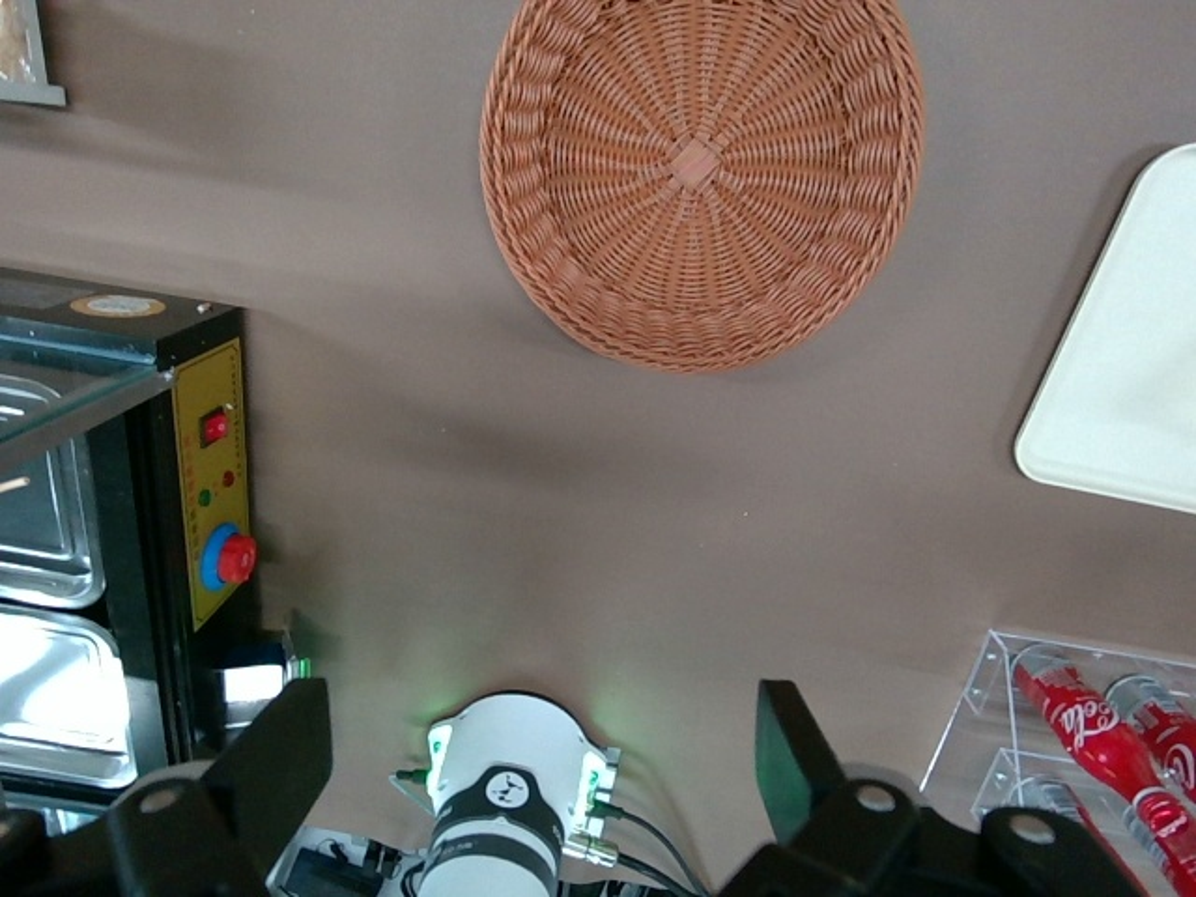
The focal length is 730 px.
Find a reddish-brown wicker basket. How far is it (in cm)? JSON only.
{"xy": [699, 163], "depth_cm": 52.4}
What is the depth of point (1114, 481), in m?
0.605
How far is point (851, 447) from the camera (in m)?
0.612
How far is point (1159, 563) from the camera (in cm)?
63.6
